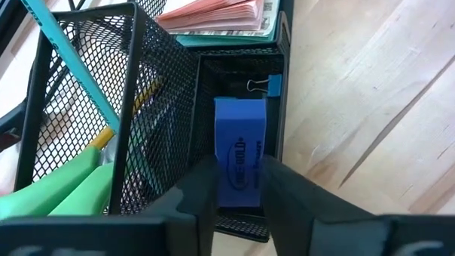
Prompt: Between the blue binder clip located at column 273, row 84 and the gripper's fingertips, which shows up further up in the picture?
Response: The blue binder clip located at column 273, row 84.

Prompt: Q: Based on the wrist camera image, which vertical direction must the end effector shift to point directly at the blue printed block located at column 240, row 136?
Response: Up.

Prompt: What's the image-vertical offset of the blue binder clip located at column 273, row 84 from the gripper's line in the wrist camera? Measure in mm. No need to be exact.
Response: Up: 23 mm.

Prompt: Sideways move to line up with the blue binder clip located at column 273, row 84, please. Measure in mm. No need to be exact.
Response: Right: 29 mm.

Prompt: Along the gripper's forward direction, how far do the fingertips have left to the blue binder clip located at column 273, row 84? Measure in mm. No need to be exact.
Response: 68 mm.

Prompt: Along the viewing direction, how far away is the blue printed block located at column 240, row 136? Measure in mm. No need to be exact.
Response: 97 mm.

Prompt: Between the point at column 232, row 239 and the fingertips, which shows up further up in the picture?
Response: The fingertips.

